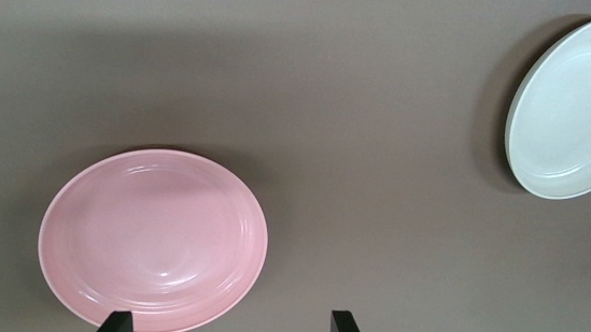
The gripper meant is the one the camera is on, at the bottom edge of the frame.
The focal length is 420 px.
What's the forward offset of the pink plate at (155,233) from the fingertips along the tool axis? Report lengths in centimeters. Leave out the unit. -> 22.7
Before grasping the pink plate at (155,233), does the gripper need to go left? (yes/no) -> Yes
